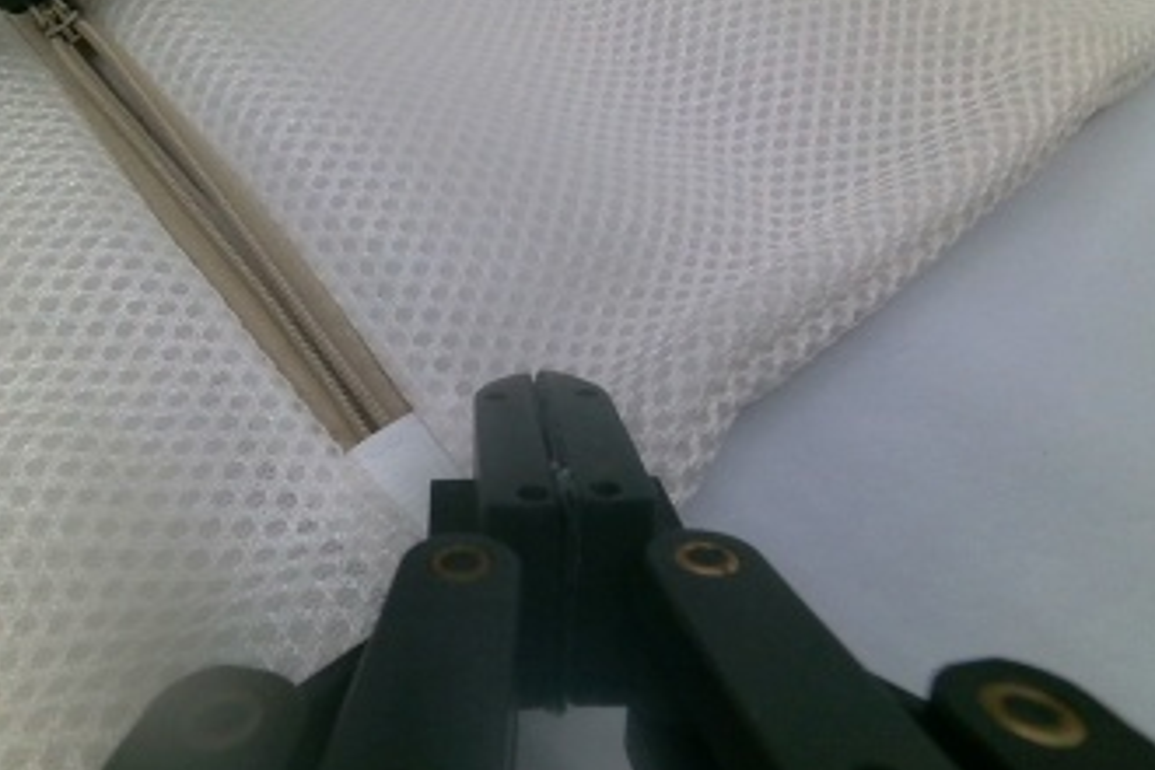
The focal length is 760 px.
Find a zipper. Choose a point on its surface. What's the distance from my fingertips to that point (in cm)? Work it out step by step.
Where the fingertips would meet: at (527, 439), depth ≈ 11.2 cm
Zipper: at (215, 218), depth ≈ 11.6 cm
Forward = object depth - fingertip depth = 11.6 - 11.2 = 0.4 cm
Right of the fingertips ≈ -4.7 cm
Down from the fingertips ≈ -3.3 cm
Distance = √(forward² + right² + down²) = √(0.4² + (-4.7)² + (-3.3)²) = 5.8 cm
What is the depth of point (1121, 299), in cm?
14.7
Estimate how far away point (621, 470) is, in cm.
7.7
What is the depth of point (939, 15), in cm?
15.9
